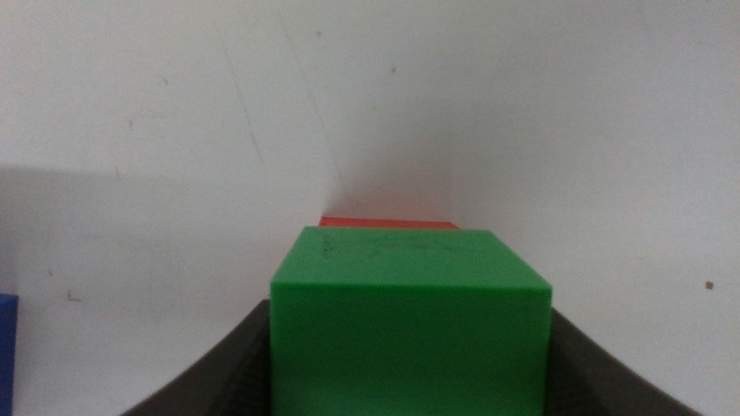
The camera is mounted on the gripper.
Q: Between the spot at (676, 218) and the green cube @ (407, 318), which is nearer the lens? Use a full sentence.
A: From the camera's viewpoint, the closer of the green cube @ (407, 318) and the spot at (676, 218) is the green cube @ (407, 318).
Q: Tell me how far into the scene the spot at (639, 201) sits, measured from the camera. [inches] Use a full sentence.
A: The image puts the spot at (639, 201) at a depth of 7.9 inches.
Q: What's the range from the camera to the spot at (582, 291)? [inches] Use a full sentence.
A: Looking through the camera, the spot at (582, 291) is about 8.0 inches away.
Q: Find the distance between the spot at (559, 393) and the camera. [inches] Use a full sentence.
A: The range from the camera to the spot at (559, 393) is 3.7 inches.
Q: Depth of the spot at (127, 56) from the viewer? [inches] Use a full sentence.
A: The camera sees the spot at (127, 56) at a depth of 7.2 inches.
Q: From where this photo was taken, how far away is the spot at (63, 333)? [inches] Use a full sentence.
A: The spot at (63, 333) sits 7.7 inches from the camera.
